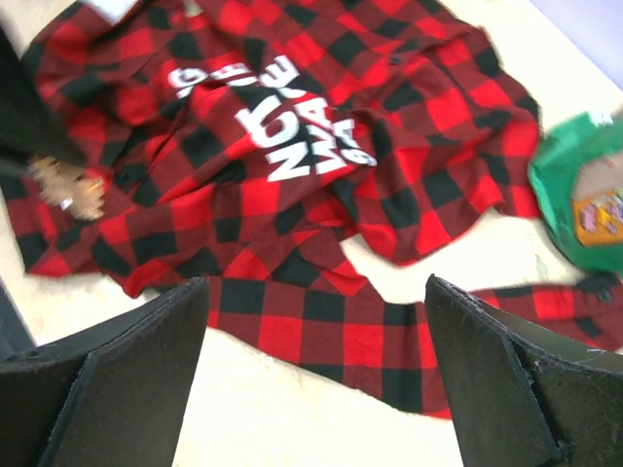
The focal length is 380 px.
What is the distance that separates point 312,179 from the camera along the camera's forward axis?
324 millimetres

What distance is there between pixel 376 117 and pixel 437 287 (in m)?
0.296

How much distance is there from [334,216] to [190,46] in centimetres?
25.6

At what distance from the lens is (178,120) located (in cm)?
35.3

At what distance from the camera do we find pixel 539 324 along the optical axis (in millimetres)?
376

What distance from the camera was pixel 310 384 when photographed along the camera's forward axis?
0.349 metres

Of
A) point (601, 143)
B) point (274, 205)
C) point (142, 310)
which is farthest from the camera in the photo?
point (601, 143)

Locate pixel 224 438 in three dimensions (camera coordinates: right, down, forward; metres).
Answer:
(-0.083, 0.173, 0.331)

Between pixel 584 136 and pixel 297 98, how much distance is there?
291 millimetres

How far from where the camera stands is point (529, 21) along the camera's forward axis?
1.644ft

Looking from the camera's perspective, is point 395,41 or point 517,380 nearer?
point 517,380

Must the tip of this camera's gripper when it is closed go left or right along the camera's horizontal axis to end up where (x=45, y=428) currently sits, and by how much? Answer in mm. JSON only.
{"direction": "left", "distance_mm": 43}

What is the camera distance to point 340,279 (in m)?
0.373

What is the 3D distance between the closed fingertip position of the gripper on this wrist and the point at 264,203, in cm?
19.3

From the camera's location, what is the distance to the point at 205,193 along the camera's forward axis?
33.5 cm

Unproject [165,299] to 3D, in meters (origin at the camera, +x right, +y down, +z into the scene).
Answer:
(-0.046, 0.018, 0.114)

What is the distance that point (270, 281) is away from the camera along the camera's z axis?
35.0 centimetres

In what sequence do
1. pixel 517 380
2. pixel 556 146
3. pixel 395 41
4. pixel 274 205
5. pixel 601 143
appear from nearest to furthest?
pixel 517 380
pixel 274 205
pixel 601 143
pixel 556 146
pixel 395 41

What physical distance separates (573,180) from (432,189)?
0.441 ft

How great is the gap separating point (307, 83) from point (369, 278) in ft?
0.729

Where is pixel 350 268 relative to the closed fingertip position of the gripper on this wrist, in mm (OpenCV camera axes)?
(32, 10, 221)

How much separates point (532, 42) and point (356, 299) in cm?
41.4

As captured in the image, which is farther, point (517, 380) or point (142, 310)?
point (142, 310)

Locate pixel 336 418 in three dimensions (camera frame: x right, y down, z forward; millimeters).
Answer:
(15, 161, 343)

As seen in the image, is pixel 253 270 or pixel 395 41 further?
pixel 395 41

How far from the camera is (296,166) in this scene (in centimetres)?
33.2

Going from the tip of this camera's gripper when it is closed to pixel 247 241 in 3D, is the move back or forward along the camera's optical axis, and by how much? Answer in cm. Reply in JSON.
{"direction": "forward", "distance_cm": 18.5}
